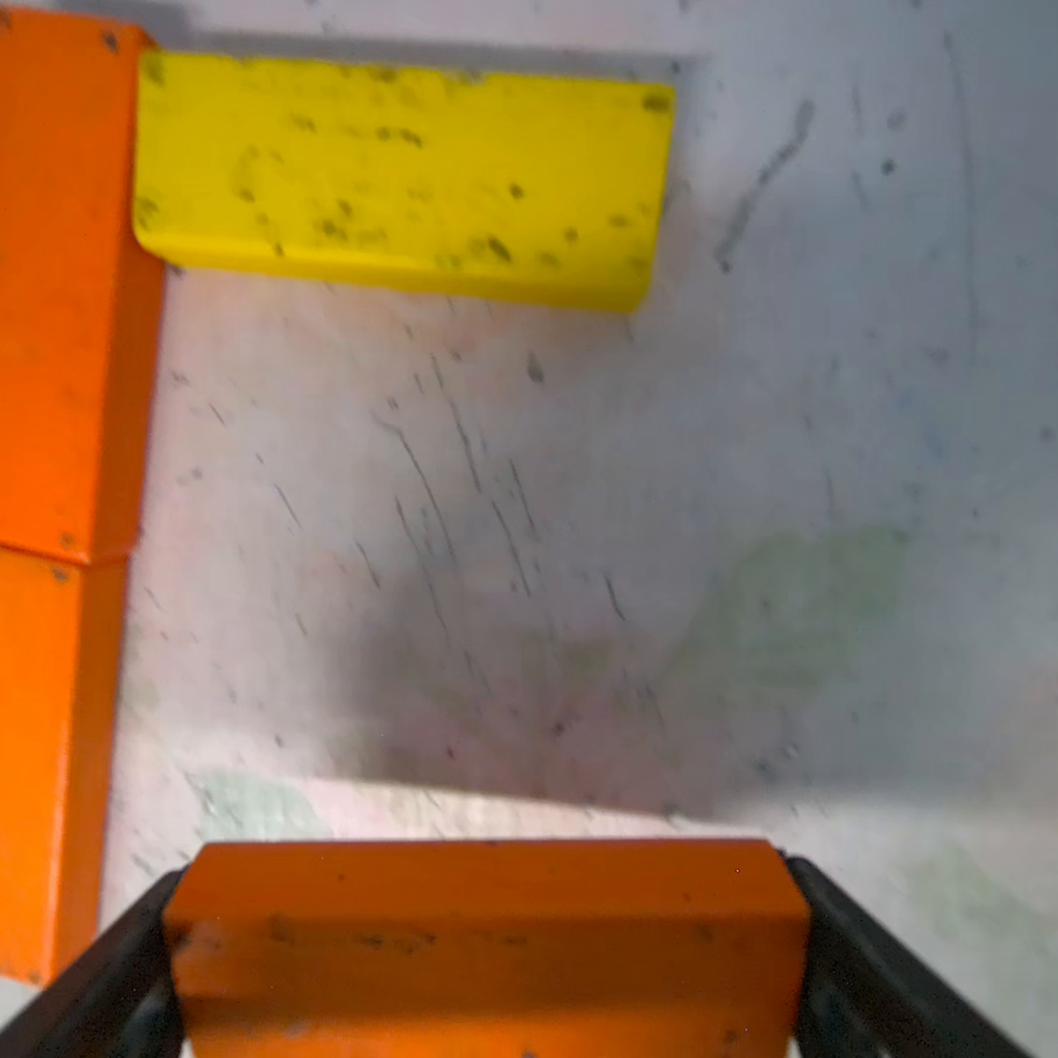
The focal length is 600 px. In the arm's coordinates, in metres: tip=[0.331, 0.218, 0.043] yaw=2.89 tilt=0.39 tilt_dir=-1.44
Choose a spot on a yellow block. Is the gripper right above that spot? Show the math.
Yellow block: at (397, 176)
Spot straight below the gripper: (497, 791)
Gap right in the picture: about -0.016 m
Gap up in the picture: about 0.107 m
Picture right, in the arm's axes = (cos(yaw), sin(yaw)) = (cos(2.89), sin(2.89)) = (-0.969, 0.249)
Picture up, in the arm's axes = (-sin(yaw), cos(yaw)) = (-0.249, -0.969)
Move = gap right * picture right + gap up * picture up = -0.016 * (-0.969, 0.249) + 0.107 * (-0.249, -0.969) = (-0.011, -0.108) m
Target = tip + move = (0.331, 0.218) + (-0.011, -0.108) = (0.320, 0.110) m
Distance to move = sqrt((-0.011)^2 + (-0.108)^2) = 0.109 m
Lined up (within 0.02 m)? 0.109 >= 0.02, so no
